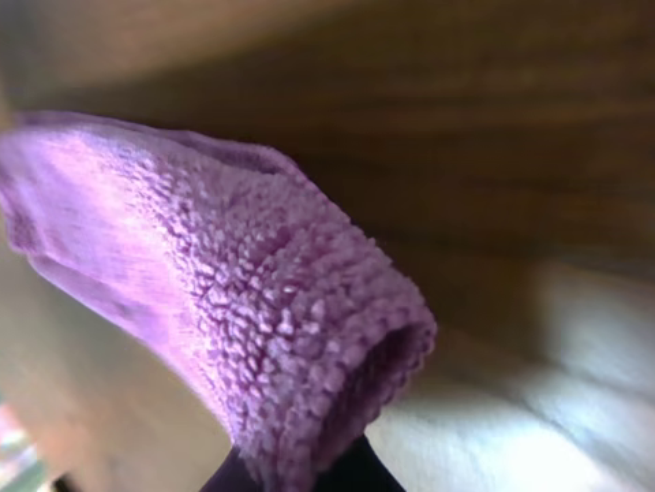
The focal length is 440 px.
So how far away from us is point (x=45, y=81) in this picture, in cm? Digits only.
21.1
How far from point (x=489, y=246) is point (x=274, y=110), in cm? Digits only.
6.7
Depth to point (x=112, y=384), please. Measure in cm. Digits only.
30.2
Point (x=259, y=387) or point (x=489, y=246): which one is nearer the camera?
point (x=259, y=387)
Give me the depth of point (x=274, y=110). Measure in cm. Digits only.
12.3
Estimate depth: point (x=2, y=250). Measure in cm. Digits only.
38.8
